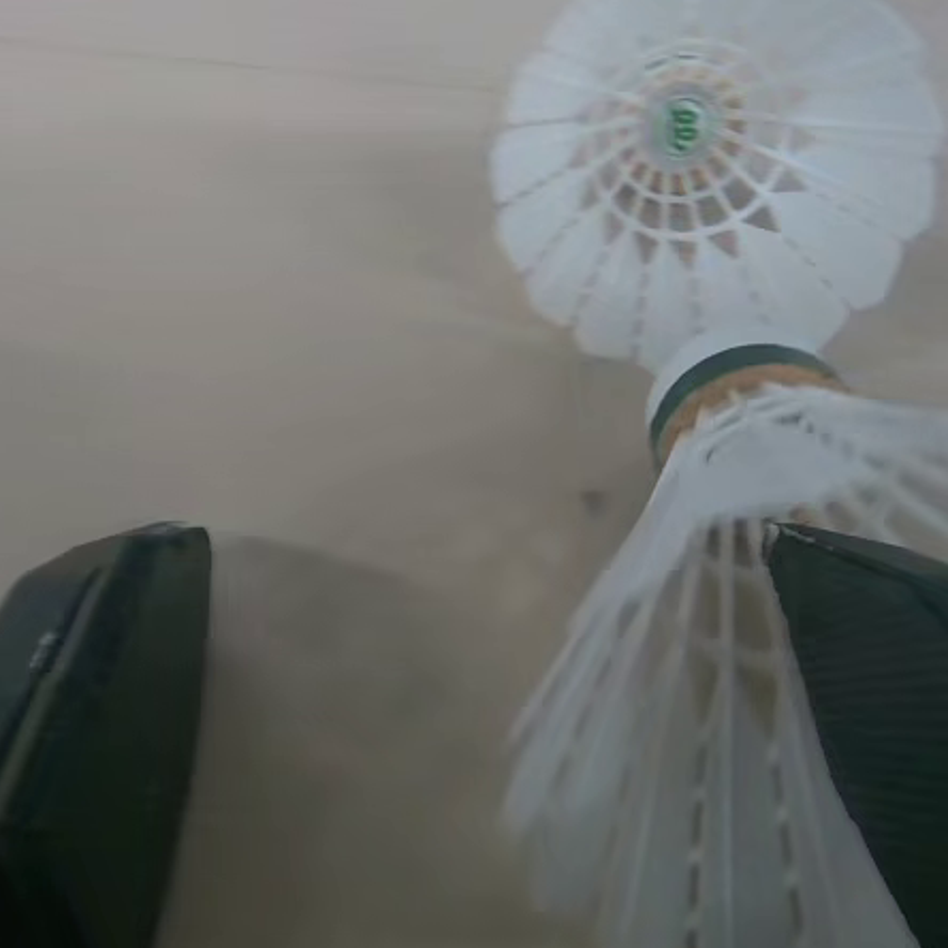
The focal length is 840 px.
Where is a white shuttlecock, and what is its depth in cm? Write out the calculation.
Position in the image: (712, 159)
Edges: (494, 184), (941, 126)
Size in pixels = sqrt((941 - 494)^2 + (184 - 126)^2) = 451 px
Physical size: about 7.6 cm
Distance from the camera = focal length * physical size / size in pixels = 840 * 7.6 / 451 = 14.2 cm
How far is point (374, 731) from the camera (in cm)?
9.7
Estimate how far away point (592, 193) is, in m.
0.142
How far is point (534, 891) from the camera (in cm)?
8.8
